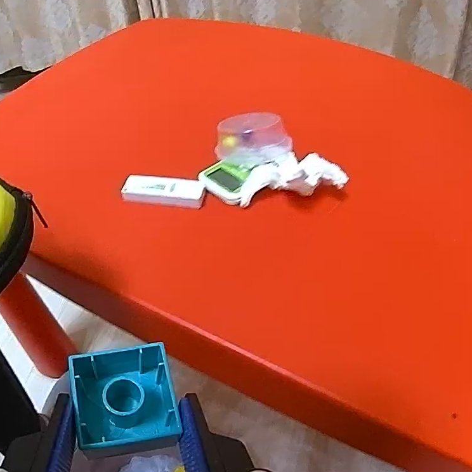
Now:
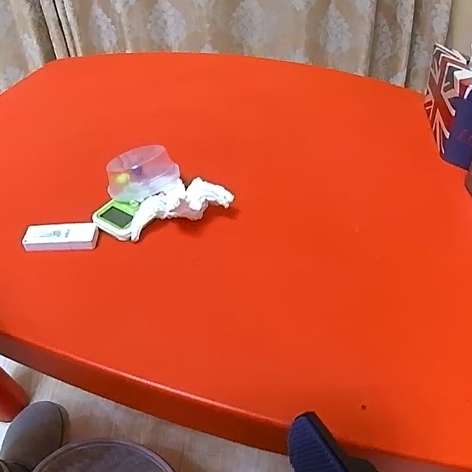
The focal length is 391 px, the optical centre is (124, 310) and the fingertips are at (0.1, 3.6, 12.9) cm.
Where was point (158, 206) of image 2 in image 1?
[272, 175]
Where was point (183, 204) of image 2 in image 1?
[301, 177]
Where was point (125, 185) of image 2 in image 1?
[234, 149]
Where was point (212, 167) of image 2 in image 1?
[320, 147]
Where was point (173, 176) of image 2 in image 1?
[285, 148]
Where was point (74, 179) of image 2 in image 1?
[178, 136]
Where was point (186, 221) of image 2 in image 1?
[296, 196]
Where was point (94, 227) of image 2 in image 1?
[201, 186]
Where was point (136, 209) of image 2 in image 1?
[246, 174]
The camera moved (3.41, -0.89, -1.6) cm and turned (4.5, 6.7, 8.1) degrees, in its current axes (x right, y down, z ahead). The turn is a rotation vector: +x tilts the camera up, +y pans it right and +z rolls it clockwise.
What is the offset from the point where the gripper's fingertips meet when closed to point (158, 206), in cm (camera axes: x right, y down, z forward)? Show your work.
Match in image 1: (272, 175)
Lens distortion: too large to triangulate
Depth by eye: about 27.7 cm
Right of the camera: about 2.5 cm
Down from the camera: about -7.5 cm
Offset = (right, down, depth) - fingertips = (2.5, -7.5, 27.7) - (0.1, 3.6, 12.9) = (2.4, -11.1, 14.8) cm
Would closing now pinch that exact spot? no
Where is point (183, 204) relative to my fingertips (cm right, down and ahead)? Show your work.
Match in image 1: (301, 177)
Lens distortion: too large to triangulate
Depth by eye: about 26.5 cm
Right of the camera: about 4.1 cm
Down from the camera: about -7.4 cm
Offset = (right, down, depth) - fingertips = (4.1, -7.4, 26.5) - (0.1, 3.6, 12.9) = (4.0, -11.0, 13.6) cm
Would closing now pinch that exact spot? no
